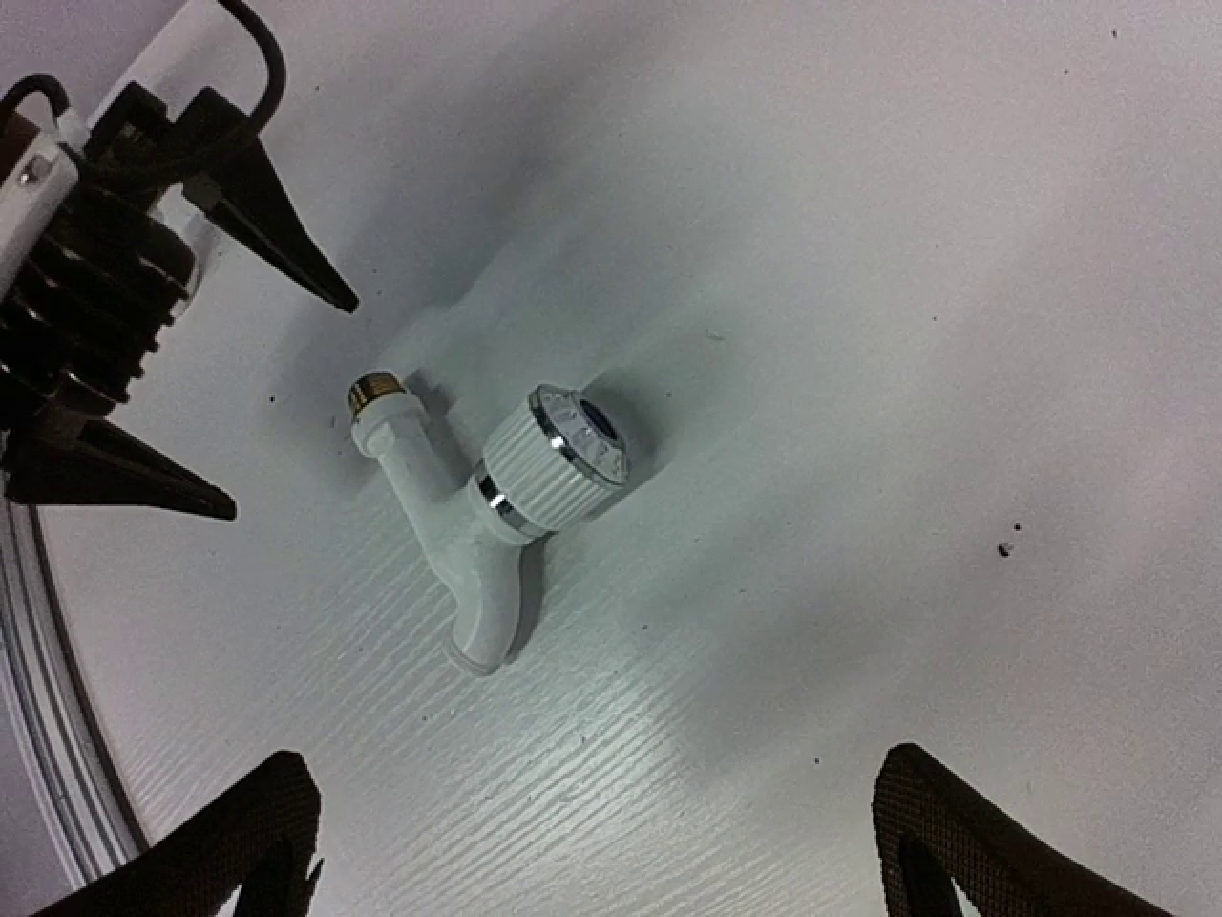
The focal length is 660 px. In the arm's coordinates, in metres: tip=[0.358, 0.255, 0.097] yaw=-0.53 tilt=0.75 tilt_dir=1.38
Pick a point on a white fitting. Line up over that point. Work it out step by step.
White fitting: pixel (472, 530)
Spot straight below the gripper: (703, 703)
Error right in the picture ≈ -0.064 m
Error up in the picture ≈ 0.053 m
Picture right, in the arm's axes = (cos(yaw), sin(yaw)) = (cos(-0.53), sin(-0.53)) = (0.863, -0.506)
Picture up, in the arm's axes = (-sin(yaw), cos(yaw)) = (0.506, 0.863)
Move = error right * picture right + error up * picture up = -0.064 * (0.863, -0.506) + 0.053 * (0.506, 0.863) = (-0.028, 0.078) m
Target = tip + move = (0.358, 0.255) + (-0.028, 0.078) = (0.330, 0.333) m
Length of the move = sqrt((-0.028)^2 + 0.078^2) = 0.083 m
Lined up to begin with (within 0.02 m)? 0.083 >= 0.02, so no
